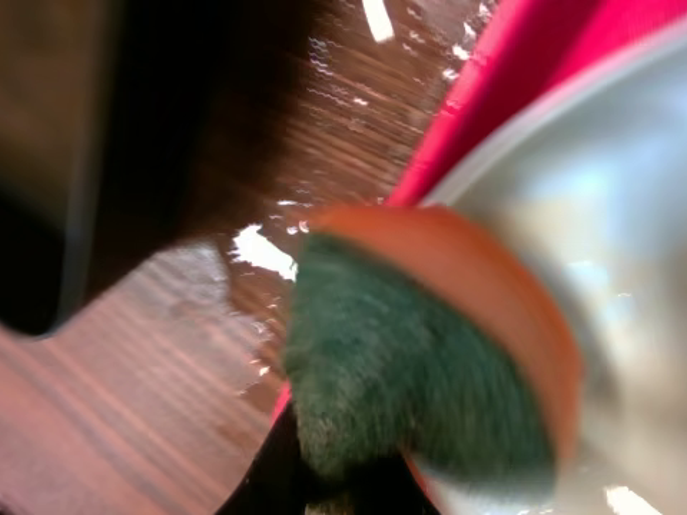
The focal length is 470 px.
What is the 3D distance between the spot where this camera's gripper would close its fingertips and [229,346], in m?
0.060

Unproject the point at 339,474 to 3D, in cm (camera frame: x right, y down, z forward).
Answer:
(-0.1, 3.2, 6.8)

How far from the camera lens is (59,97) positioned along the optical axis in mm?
132

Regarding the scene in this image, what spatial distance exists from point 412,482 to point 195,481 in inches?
5.66

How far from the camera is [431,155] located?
3.80 inches

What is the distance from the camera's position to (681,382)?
9.6cm

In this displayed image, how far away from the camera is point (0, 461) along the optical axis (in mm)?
235

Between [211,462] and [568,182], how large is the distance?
0.499 feet

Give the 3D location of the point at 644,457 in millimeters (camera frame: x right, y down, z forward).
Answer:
(67, 44, 104)

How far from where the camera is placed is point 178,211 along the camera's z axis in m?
0.132

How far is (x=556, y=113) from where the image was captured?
0.283ft

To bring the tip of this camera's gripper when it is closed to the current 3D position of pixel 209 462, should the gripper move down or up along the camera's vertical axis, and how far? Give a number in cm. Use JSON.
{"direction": "down", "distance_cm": 4.2}

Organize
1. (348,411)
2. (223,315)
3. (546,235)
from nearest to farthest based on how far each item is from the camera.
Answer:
(348,411) < (546,235) < (223,315)

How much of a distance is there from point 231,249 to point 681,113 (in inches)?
4.18

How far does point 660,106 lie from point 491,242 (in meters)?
0.037

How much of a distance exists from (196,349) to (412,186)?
92 millimetres

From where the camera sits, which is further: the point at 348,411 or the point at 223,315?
the point at 223,315

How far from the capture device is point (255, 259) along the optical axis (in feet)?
0.425

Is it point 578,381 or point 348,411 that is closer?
point 348,411

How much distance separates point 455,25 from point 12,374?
8.84 inches

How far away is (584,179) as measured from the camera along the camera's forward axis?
88mm

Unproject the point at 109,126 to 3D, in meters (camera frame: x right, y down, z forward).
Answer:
(-0.043, -0.024, 0.084)

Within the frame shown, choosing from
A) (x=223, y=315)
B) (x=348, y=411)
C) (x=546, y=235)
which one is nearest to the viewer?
(x=348, y=411)

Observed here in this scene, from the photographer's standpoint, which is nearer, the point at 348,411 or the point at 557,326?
the point at 348,411

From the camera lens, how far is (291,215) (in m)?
0.120

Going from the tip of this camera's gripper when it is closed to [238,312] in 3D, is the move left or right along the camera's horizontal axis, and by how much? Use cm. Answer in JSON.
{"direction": "left", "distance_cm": 2.9}

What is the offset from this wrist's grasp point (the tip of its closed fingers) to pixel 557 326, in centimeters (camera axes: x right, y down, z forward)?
(4.8, -2.0, 0.2)
